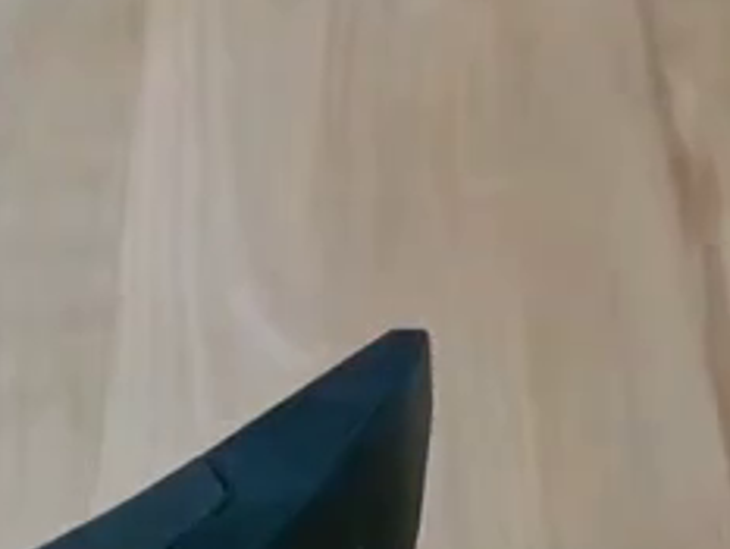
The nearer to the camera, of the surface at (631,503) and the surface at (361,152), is the surface at (631,503).
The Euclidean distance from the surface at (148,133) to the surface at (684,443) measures 15.0cm.
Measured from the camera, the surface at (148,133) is 26.0cm away.
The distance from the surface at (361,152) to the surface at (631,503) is 10.9cm.
